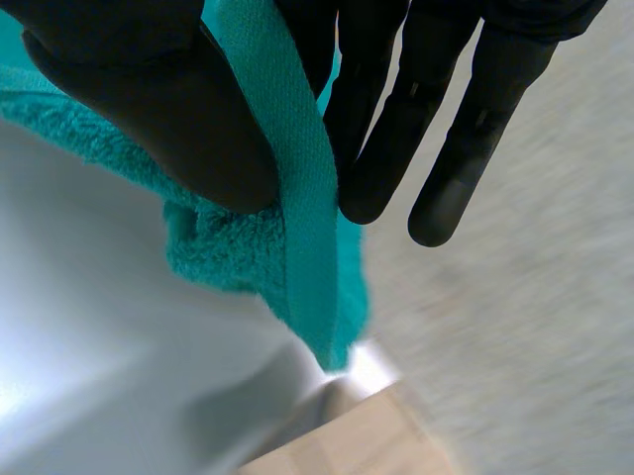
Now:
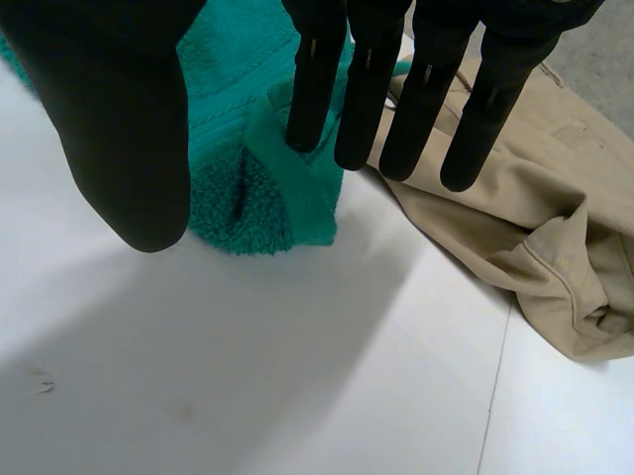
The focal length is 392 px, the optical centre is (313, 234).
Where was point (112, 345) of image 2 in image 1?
out of view
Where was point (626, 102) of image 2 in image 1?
[494, 389]
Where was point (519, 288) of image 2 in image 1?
out of view
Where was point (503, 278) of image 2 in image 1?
out of view
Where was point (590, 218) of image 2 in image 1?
out of view
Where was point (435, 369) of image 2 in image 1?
out of view
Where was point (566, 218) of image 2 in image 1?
out of view
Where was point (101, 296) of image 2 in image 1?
out of view
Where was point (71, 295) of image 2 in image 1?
out of view
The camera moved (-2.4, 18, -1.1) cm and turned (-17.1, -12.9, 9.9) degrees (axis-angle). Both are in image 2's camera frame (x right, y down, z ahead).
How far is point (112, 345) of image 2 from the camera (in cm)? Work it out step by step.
Same point in image 1: out of view, so can't triangulate
Depth by eye ≈ 10.8 cm
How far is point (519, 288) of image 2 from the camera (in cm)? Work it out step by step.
Same point in image 1: out of view, so can't triangulate
Depth by eye ≈ 20.3 cm
